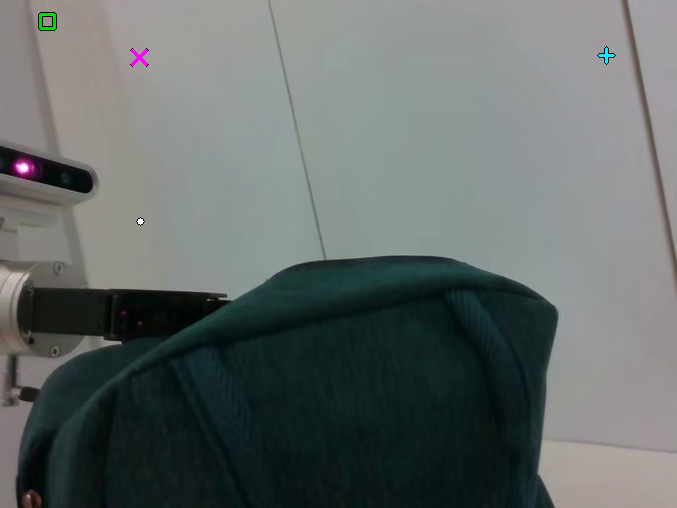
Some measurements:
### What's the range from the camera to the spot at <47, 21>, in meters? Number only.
1.138

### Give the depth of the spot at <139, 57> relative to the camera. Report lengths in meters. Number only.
0.931

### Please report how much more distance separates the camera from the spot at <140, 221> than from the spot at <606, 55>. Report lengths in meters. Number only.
0.548

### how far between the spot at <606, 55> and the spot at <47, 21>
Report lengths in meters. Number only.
1.011

